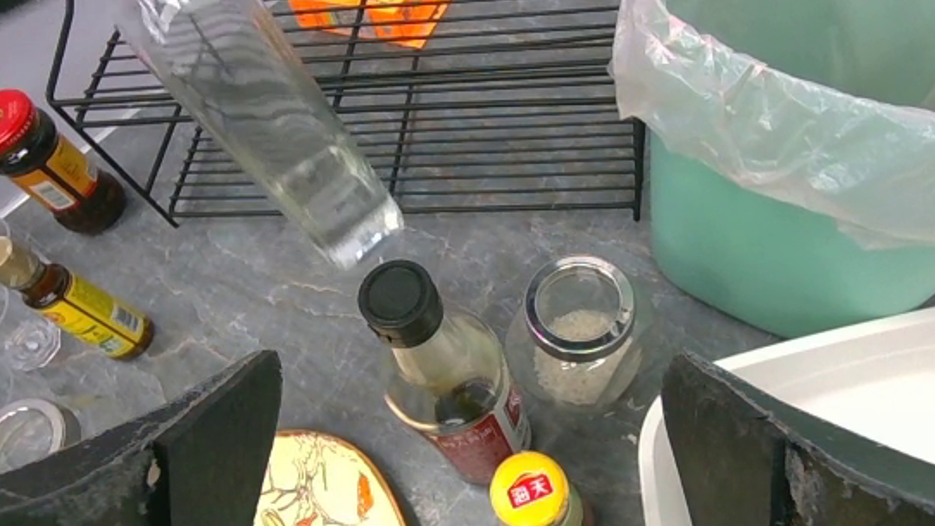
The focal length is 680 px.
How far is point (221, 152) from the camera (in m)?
0.664
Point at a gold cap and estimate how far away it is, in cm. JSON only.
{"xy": [4, 259], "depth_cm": 44.6}
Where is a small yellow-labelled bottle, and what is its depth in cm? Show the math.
Location: (73, 302)
Edge pixels: (50, 320), (75, 276)
Apparent size = sqrt((75 - 50)^2 + (320 - 276)^2) = 51 px
Physical size ≈ 3.7 cm
Depth = focal length * physical size / apparent size = 680 * 3.7 / 51 = 49.3 cm
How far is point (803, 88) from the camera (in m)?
0.267
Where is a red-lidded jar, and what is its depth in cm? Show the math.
Location: (11, 137)
Edge pixels: (23, 189), (62, 136)
Apparent size = sqrt((62 - 23)^2 + (189 - 136)^2) = 66 px
Physical size ≈ 5.6 cm
Depth = focal length * physical size / apparent size = 680 * 5.6 / 66 = 57.7 cm
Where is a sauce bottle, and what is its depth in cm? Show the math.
Location: (452, 388)
Edge pixels: (395, 412), (484, 323)
Apparent size = sqrt((484 - 395)^2 + (412 - 323)^2) = 126 px
Physical size ≈ 6.2 cm
Depth = focal length * physical size / apparent size = 680 * 6.2 / 126 = 33.5 cm
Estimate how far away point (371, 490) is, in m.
0.469
